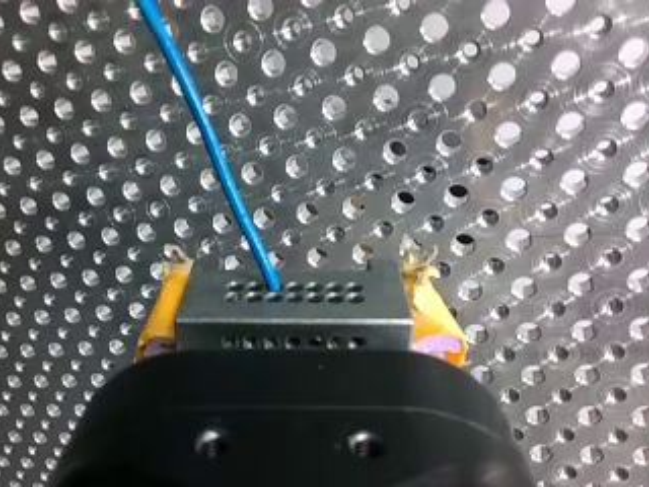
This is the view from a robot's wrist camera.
The 3D distance between the connector near (295, 305) and the perforated table near (524, 153) comes to 140mm.
The z-distance from the camera to the perforated table near (524, 153) is 222mm.
From the lens, the spot at pixel (378, 238) is about 249mm away.
